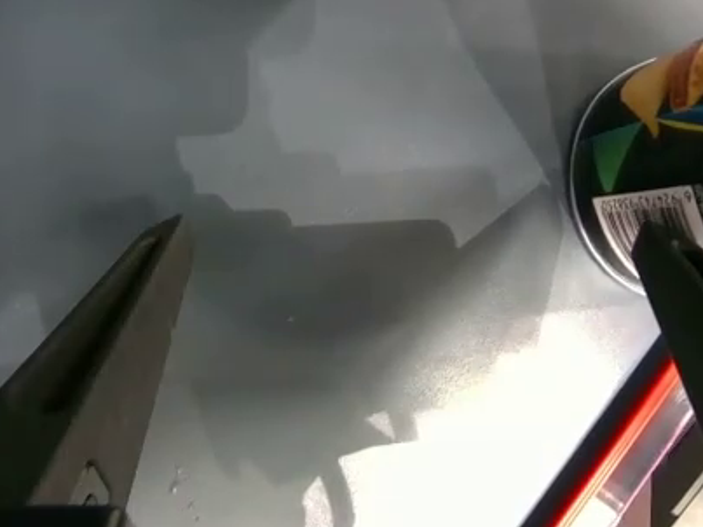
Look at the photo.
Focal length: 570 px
Q: depth from camera for pixel (388,517)
Roughly is fine. Write numbers in words.
A: sixteen centimetres
Q: distance from camera to pixel (361,294)? Roughly is fine. Write numbers in words.
A: fifteen centimetres
Q: how far between pixel (491,332) and pixel (245,353)
Roughly is fine. Write numbers in words.
A: seven centimetres
Q: Tell me the distance from the viewpoint to pixel (222,89). Roughly is fine. Write numbers in words.
A: fourteen centimetres
Q: Let me check the distance from pixel (273,23) to pixel (388,517). Roughly is fine. Write numbers in words.
A: fourteen centimetres
Q: What distance separates pixel (273,23) from the camera? Roughly is fine. Write numbers in words.
A: fifteen centimetres
Q: What distance is pixel (245,353) from the camera at? Roughly is fine. Write numbers in words.
A: fifteen centimetres
Q: What's the 3D distance pixel (361,294) to pixel (222,89)? Roughly is fine. Write numbers in words.
A: six centimetres
